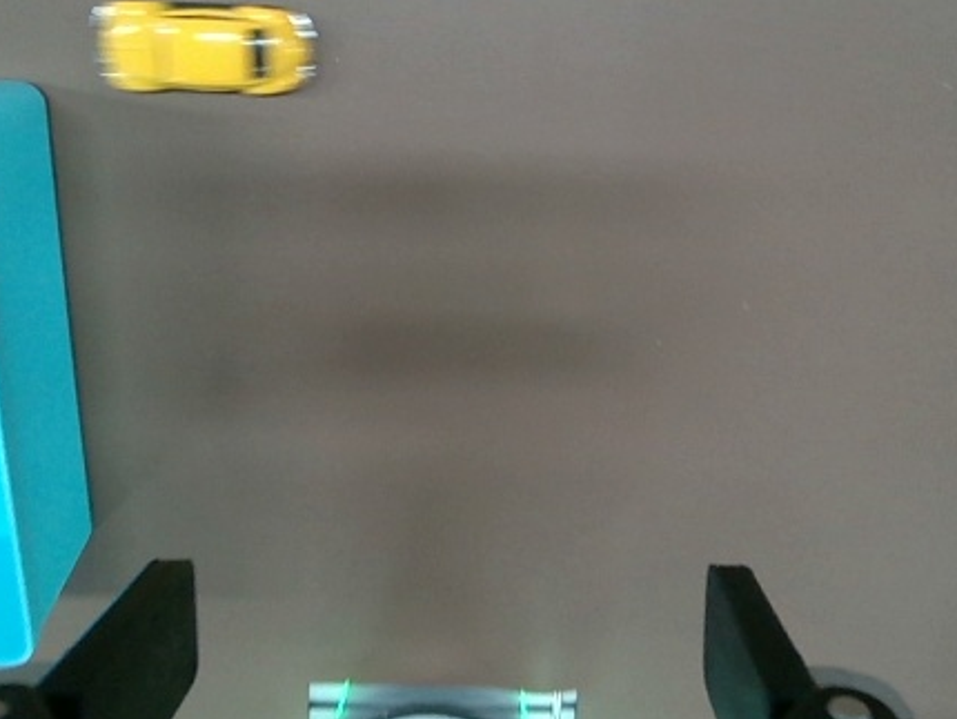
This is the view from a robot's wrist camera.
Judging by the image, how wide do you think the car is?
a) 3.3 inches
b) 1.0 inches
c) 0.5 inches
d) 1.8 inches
d)
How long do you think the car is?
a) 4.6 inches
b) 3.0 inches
a)
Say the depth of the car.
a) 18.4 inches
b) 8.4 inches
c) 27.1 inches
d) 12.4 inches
a)
